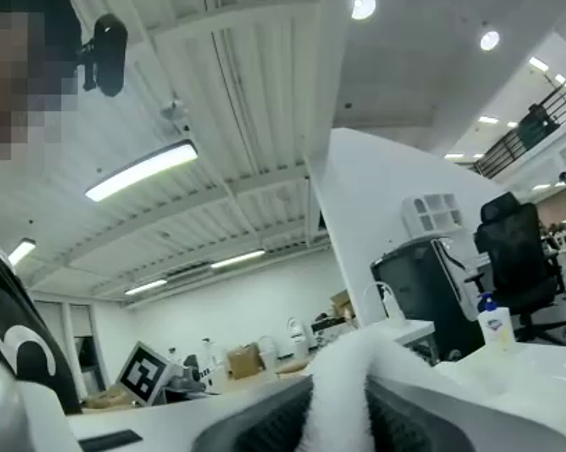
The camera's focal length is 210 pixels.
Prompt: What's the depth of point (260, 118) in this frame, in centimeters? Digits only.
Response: 212.6

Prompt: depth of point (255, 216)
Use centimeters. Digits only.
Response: 393.8

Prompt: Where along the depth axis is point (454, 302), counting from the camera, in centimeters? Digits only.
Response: 118.1

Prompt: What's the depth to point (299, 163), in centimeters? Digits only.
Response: 289.6

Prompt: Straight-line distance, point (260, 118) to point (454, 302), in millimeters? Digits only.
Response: 2431

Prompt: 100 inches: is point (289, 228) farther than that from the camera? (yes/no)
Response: Yes

